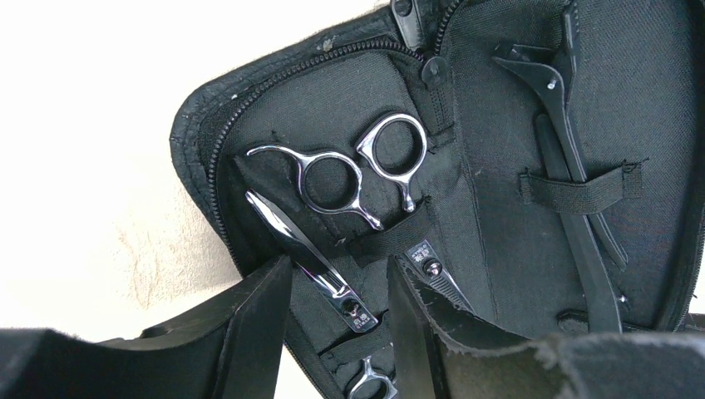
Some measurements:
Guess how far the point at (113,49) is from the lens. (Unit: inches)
around 4.2 in
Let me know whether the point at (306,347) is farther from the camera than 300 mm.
no
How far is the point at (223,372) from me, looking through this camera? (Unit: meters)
around 0.067 m
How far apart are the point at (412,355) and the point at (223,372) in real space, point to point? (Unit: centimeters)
around 4.0 cm
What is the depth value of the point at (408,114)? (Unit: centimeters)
around 13.8 cm
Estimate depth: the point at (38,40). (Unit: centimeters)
around 9.9 cm
